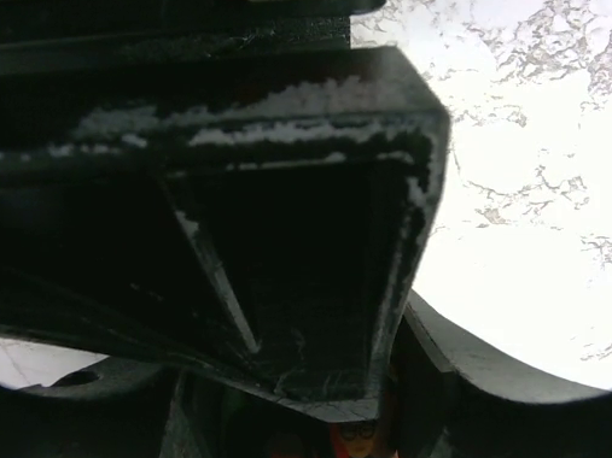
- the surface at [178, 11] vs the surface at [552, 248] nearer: surface at [178, 11]
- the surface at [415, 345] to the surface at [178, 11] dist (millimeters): 75
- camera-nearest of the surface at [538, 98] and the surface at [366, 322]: surface at [366, 322]
